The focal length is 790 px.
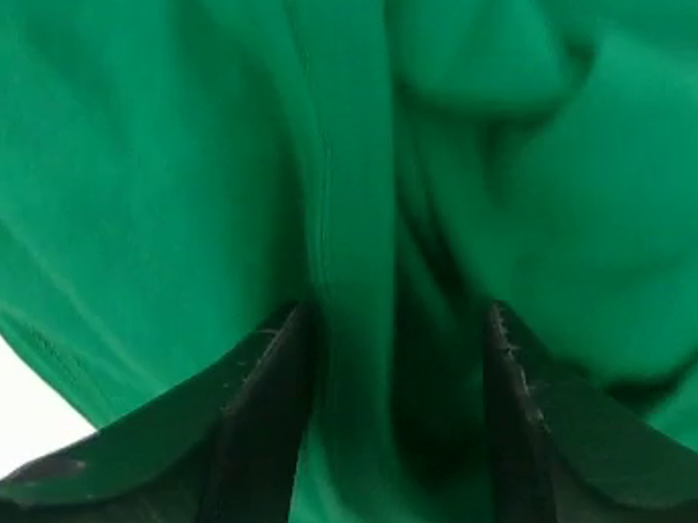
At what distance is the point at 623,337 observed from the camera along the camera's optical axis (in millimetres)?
154

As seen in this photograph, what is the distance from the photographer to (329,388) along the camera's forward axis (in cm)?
15.5

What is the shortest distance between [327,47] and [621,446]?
8.5 centimetres

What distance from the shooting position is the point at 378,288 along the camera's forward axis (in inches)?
5.76

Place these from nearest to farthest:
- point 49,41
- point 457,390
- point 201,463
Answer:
point 201,463 → point 49,41 → point 457,390

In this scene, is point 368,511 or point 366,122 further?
point 368,511

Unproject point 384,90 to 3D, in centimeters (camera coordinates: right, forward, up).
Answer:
(0.6, 13.6, 3.0)

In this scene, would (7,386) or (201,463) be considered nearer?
(201,463)

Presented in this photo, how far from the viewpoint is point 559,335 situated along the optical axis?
15.6 cm

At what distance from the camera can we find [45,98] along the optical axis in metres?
0.14

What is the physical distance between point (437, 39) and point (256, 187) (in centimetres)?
4.3

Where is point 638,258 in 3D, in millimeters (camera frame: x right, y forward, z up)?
(56, 148, 1)

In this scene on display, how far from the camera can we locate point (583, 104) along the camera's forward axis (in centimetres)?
14.2

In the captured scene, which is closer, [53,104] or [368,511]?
[53,104]

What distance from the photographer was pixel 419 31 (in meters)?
0.14

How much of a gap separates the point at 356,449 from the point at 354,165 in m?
0.06

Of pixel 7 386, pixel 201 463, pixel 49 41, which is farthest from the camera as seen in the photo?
pixel 7 386

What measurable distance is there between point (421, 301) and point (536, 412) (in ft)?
0.22

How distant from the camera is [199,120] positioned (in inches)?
5.58

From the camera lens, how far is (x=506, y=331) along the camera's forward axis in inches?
4.92

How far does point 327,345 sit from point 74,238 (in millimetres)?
51

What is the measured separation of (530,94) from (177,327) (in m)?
0.08

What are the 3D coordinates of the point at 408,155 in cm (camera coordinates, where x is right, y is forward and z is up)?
(1.1, 14.7, 2.0)
